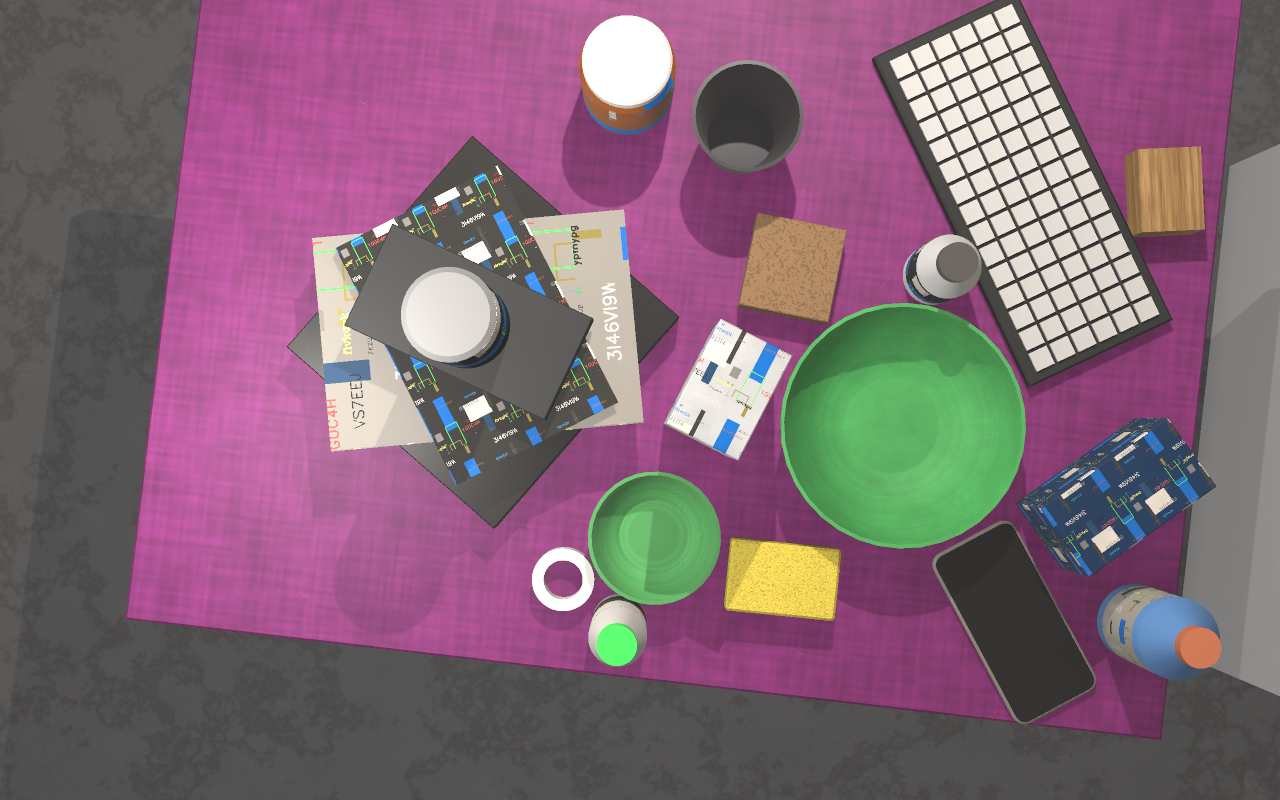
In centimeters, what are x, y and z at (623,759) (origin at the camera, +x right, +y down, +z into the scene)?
(-2.2, 48.1, 210.3)

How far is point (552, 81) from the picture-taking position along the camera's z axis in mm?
1309

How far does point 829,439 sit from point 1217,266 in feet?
3.44

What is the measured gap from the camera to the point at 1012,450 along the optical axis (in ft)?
4.11

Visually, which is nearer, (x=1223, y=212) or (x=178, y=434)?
(x=178, y=434)

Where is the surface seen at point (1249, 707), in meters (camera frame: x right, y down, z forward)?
(0.816, 0.412, 2.104)

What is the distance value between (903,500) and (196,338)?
600 millimetres

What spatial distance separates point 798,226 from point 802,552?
0.867ft

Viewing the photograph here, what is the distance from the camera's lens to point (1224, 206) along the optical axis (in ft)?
6.94

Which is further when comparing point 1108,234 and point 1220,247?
point 1220,247

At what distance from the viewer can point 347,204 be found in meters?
1.31

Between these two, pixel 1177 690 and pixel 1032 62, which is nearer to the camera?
pixel 1032 62

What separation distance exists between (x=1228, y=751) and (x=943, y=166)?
1178 mm

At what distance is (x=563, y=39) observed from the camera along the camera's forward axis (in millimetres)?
1309

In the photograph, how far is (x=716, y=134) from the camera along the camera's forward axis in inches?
51.33

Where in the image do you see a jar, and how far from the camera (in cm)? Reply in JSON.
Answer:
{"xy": [627, 74], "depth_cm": 119.7}

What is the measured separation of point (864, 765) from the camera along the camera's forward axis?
2103 mm

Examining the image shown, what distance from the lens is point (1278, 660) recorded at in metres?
1.78
